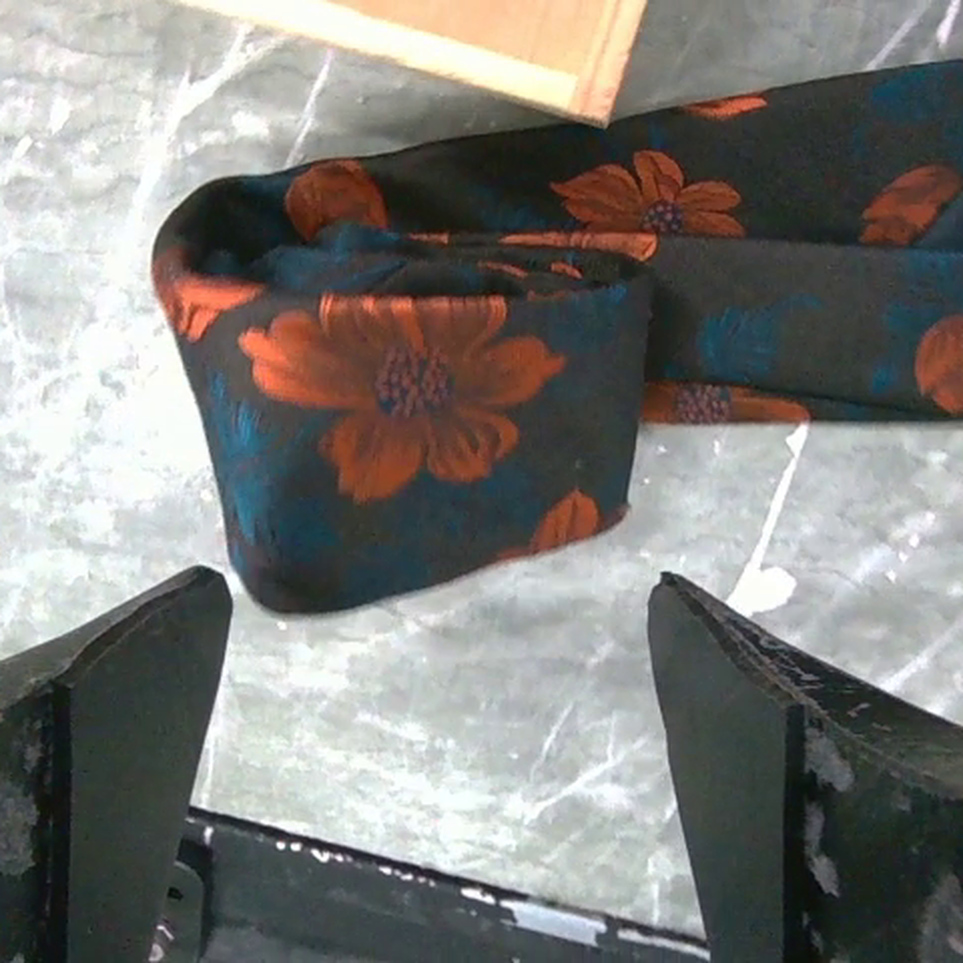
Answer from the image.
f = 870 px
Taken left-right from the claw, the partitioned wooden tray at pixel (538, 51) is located 0.017 m to the right.
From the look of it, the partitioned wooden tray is 0.145 m from the camera.
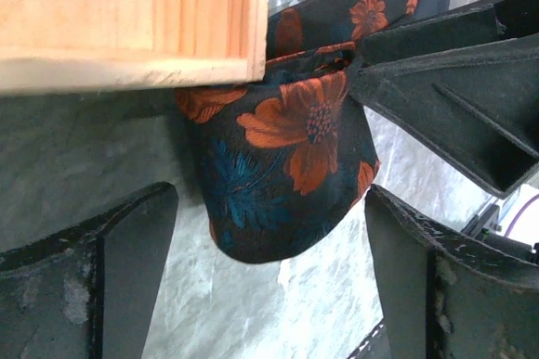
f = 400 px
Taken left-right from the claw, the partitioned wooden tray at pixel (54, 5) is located 0.057 m to the left.
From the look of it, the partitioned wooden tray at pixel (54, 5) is 0.109 m from the camera.
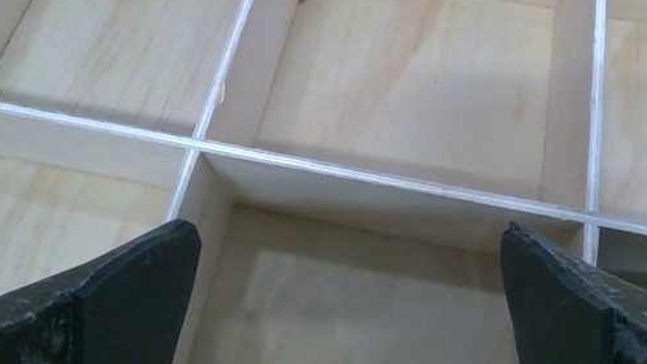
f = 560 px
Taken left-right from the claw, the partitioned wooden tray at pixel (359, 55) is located 0.002 m to the right.
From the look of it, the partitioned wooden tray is 0.222 m from the camera.
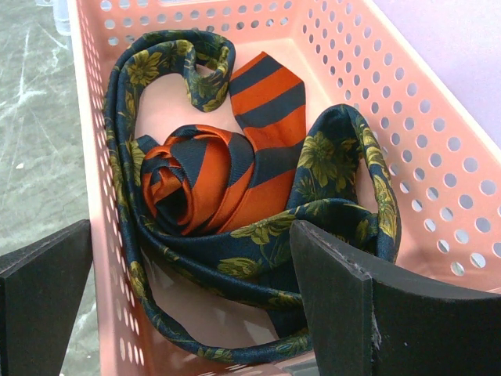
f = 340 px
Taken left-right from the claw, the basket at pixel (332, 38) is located 0.106 m to the right.
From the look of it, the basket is 0.270 m from the camera.
